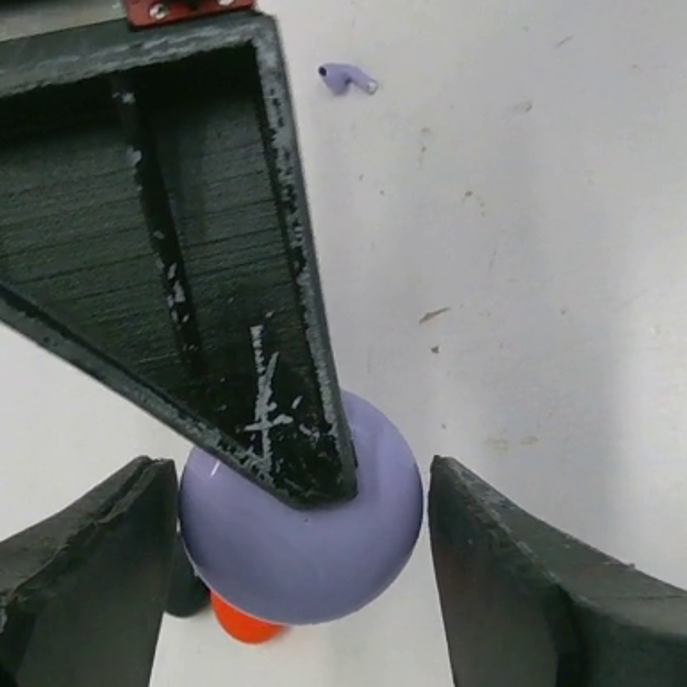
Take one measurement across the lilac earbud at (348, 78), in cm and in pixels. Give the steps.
True size ≈ 2.6 cm
Opposite edges: (322, 78), (372, 78)
Size in pixels = 372 - 322 = 50 px
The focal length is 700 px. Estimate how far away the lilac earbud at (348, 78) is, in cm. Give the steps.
Distance from the camera = focal length · true size / size in pixels = 700 · 2.6 / 50 = 36.4 cm
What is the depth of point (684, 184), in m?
0.26
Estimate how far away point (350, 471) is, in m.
0.13
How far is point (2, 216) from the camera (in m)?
0.11
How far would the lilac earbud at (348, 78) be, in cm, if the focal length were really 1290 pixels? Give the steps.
Distance from the camera = focal length · true size / size in pixels = 1290 · 2.6 / 50 = 67.1 cm
